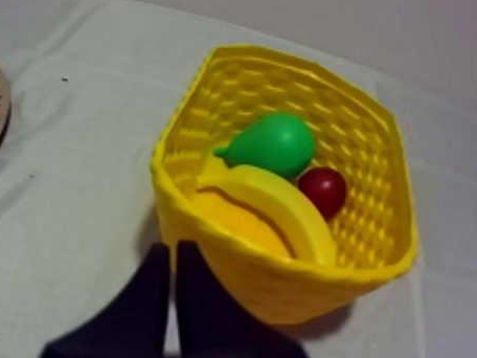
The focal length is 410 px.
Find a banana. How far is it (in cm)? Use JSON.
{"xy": [252, 184], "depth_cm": 33.8}
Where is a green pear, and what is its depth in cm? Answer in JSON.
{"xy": [274, 144], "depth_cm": 35.0}
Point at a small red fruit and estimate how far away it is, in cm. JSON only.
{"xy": [320, 183], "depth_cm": 33.9}
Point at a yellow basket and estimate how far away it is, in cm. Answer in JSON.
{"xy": [254, 81], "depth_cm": 36.9}
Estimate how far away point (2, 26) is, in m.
0.509
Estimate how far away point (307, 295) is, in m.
0.212
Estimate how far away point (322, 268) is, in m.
0.196
